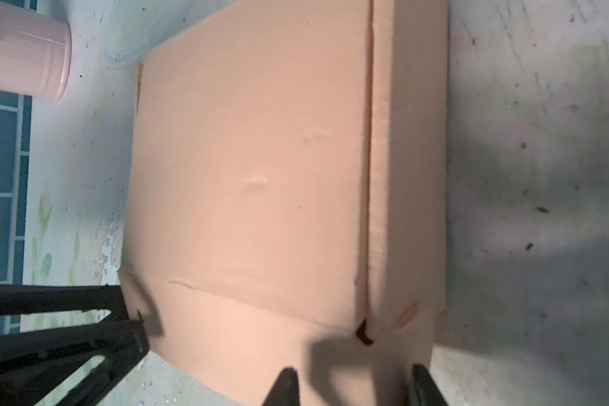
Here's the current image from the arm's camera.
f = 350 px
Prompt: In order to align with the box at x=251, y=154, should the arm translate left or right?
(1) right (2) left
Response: (2) left

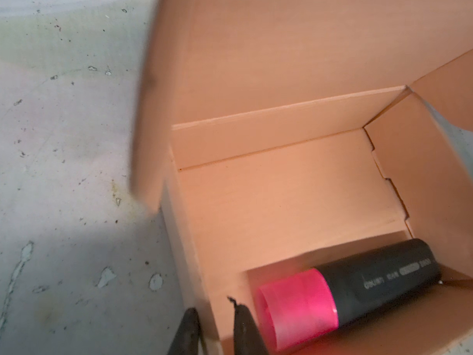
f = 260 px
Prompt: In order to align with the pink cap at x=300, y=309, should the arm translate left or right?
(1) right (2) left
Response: (1) right

